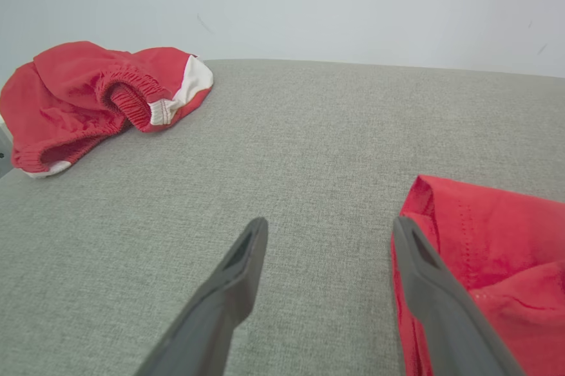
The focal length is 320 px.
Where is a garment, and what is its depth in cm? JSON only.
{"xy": [87, 90], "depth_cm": 26.8}
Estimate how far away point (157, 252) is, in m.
0.19
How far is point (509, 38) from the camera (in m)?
0.50
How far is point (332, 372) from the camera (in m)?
0.14
